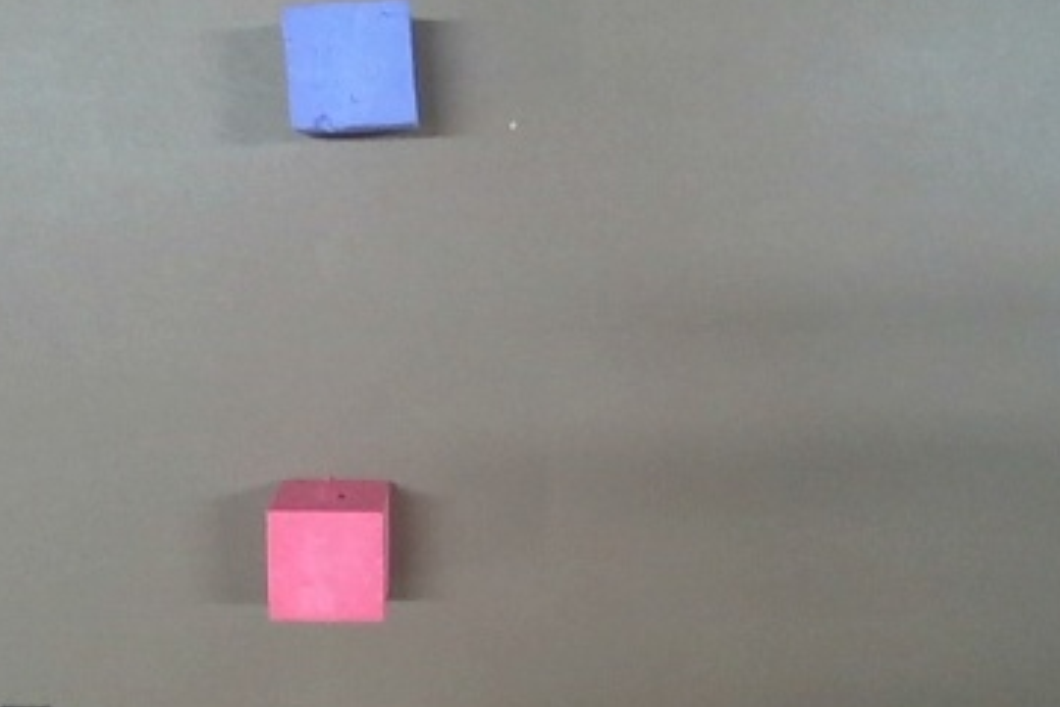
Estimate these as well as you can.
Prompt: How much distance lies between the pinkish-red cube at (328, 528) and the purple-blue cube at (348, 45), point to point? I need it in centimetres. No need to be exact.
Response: 24 cm.

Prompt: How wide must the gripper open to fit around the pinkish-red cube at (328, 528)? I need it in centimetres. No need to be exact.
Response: 6 cm.

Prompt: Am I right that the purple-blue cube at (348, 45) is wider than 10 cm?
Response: Nope.

